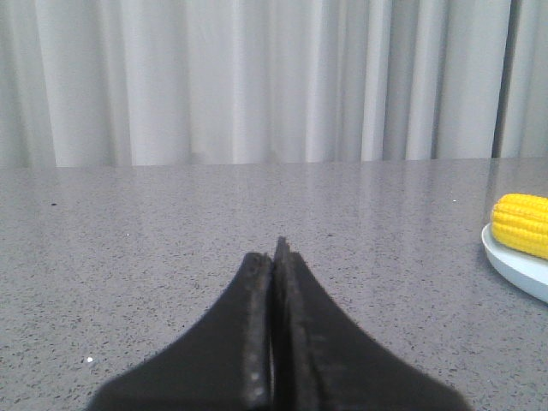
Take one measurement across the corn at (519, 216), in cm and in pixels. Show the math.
Actual size ≈ 5.1 cm
Edges: (519, 193), (519, 250)
Size in pixels = 250 - 193 = 57 px
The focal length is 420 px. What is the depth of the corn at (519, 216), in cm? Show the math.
Distance = focal length × actual size / size in pixels = 420 × 5.1 / 57 = 37.6 cm
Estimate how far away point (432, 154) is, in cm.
80.9
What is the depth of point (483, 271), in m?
0.359
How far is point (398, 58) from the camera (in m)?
0.747
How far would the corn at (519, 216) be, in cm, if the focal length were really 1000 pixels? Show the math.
Distance = focal length × actual size / size in pixels = 1000 × 5.1 / 57 = 89.5 cm
